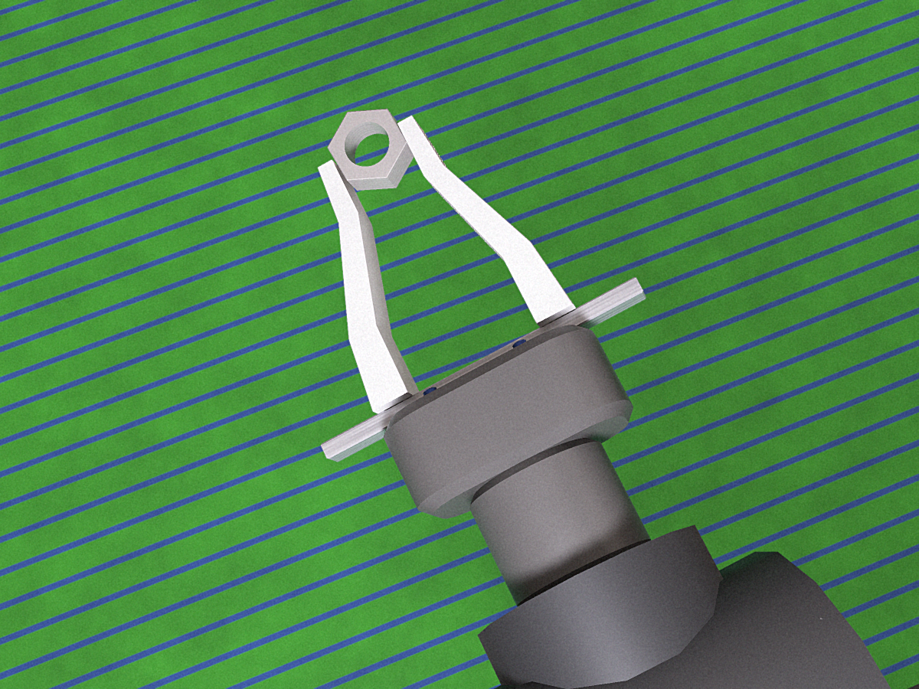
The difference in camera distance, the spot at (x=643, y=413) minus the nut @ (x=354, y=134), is 98.0 centimetres.
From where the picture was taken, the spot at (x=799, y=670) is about 45.6 centimetres away.
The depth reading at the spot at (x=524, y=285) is 52.3 centimetres.
